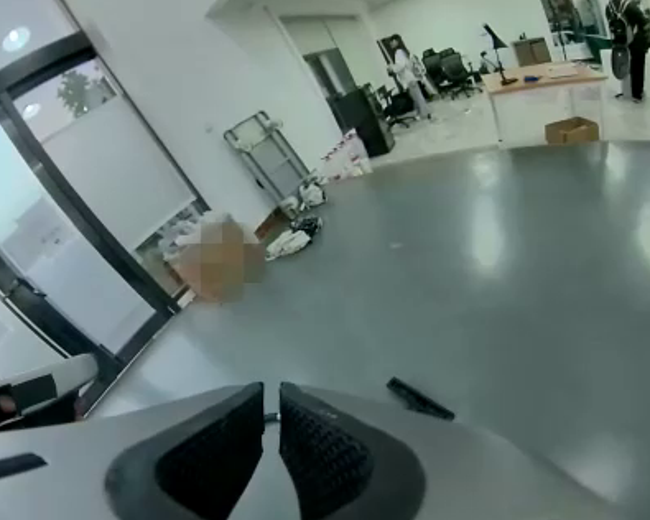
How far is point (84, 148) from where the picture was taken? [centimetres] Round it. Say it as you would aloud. one hundred thirty-seven centimetres
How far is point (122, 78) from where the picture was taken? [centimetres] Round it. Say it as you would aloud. one hundred forty-three centimetres
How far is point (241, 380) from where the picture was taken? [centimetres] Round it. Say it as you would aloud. one hundred fifteen centimetres
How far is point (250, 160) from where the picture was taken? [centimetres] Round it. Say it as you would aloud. two hundred twenty-seven centimetres
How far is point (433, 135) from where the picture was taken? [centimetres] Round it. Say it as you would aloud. three hundred fifty-one centimetres
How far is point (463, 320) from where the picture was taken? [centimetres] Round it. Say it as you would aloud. ninety-five centimetres
